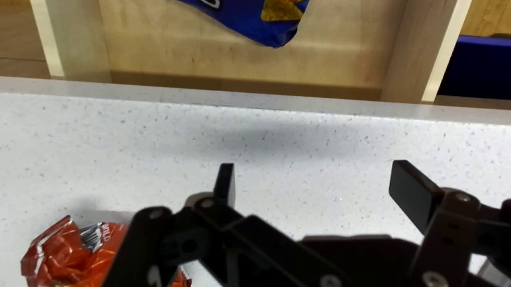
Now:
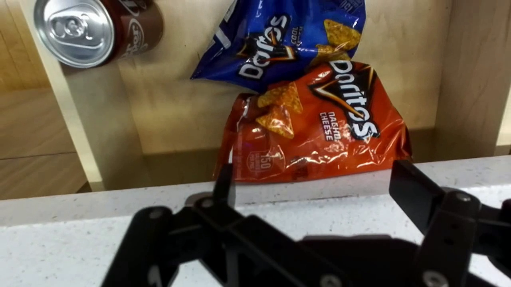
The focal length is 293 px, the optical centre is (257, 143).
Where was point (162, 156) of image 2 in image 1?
[128, 75]
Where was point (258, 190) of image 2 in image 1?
[206, 97]
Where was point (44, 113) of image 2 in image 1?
[14, 25]
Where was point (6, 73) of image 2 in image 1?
out of view
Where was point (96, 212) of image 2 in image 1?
[52, 91]
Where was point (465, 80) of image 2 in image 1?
[409, 42]
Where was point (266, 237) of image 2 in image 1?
on the gripper
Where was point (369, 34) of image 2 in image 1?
out of view
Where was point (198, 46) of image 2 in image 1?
out of view
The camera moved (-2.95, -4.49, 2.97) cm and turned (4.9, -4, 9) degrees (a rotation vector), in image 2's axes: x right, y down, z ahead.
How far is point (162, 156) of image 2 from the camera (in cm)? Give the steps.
In image 1: (128, 75)
Lens distortion: small
Without the rotation = (128, 75) rotated by (-4.9, 4, -9) degrees = (146, 121)
Disparity in y = 121 − 156 = -35 px
Pixels from centre = 121 − 143 = -22 px
Depth = (focal length × move down − pixels from centre × move ahead) / disparity = (293 × (-4.49) − (-22) × 2.97) / (-35) = (-1315.57 − (-65.34)) / (-35) = -1250.23 / (-35) = 35.7 cm
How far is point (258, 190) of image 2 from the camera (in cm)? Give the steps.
In image 1: (206, 97)
Lens distortion: small
Without the rotation = (206, 97) rotated by (-4.9, 4, -9) degrees = (223, 129)
Disparity in y = 129 − 190 = -61 px
Pixels from centre = 129 − 143 = -14 px
Depth = (focal length × move down − pixels from centre × move ahead) / disparity = (293 × (-4.49) − (-14) × 2.97) / (-61) = (-1315.57 − (-41.58)) / (-61) = -1273.99 / (-61) = 20.9 cm
